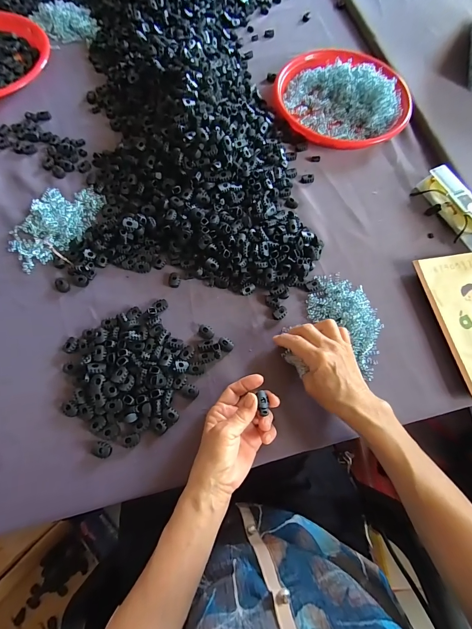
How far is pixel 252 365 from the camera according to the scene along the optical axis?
41.0 cm

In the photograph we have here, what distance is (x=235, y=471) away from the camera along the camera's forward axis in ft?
1.074

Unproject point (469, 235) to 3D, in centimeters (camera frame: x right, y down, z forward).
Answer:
(37.8, -12.7, 48.2)

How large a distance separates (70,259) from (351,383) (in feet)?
1.406

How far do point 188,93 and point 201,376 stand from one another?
433mm

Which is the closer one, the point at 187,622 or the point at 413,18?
the point at 187,622

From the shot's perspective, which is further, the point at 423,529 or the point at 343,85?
the point at 343,85

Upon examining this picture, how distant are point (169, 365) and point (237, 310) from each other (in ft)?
0.409

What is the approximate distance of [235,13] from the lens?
68.1 cm

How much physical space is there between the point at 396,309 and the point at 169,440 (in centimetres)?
36.8

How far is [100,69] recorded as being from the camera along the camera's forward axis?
2.021 feet

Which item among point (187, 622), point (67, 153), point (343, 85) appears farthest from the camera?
point (343, 85)

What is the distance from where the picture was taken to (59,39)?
64.6 centimetres

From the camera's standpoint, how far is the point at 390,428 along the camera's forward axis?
1.061ft

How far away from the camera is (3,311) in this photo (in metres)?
0.427

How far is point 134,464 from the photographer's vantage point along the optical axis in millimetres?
367

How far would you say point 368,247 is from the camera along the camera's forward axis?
48.7 centimetres

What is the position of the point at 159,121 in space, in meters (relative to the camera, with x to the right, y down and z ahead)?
(-0.123, -0.310, 0.481)

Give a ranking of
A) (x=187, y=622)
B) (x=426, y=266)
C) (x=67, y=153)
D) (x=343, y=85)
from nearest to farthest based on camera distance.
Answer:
(x=187, y=622) → (x=426, y=266) → (x=67, y=153) → (x=343, y=85)

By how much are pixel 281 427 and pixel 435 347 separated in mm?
248

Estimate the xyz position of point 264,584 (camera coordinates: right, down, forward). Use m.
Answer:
(0.028, 0.264, 0.291)

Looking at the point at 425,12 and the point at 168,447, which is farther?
the point at 425,12

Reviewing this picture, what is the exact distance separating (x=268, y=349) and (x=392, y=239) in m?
0.288
